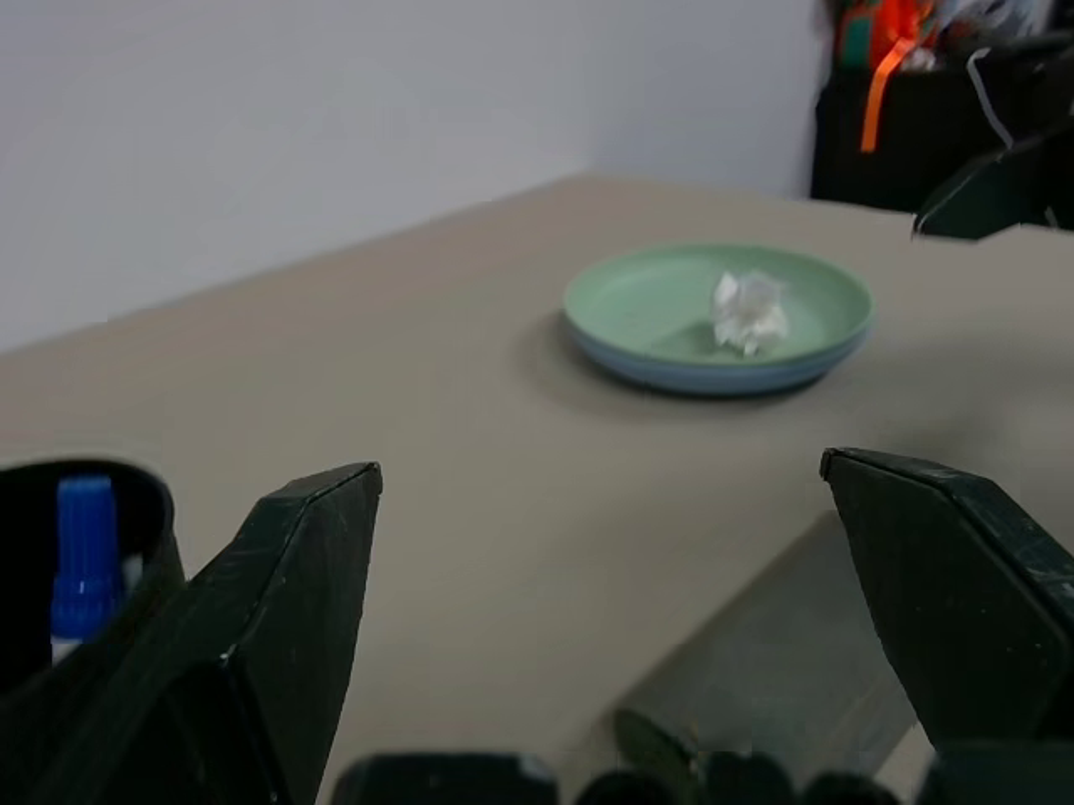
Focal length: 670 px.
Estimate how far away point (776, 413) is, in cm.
32.8
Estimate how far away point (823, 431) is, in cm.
31.1
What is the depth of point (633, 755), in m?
0.186
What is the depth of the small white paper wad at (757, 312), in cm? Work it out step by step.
Physical size ≈ 4.3 cm
Endpoints: (711, 316), (783, 311)
Apparent size = √((783 − 711)² + (316 − 311)²) = 72 px
Depth = focal length × physical size ÷ apparent size = 670 × 4.3 ÷ 72 = 40.0 cm
